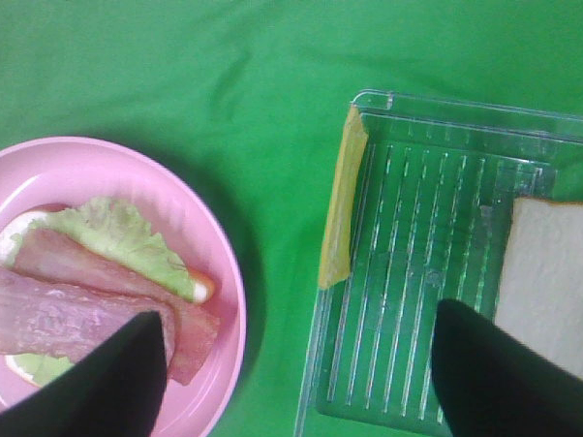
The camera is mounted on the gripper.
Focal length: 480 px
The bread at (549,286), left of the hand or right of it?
Right
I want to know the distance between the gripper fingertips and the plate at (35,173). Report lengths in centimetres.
Roughly 24.9 cm
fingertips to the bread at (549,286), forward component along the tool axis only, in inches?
Roughly 4.1 in
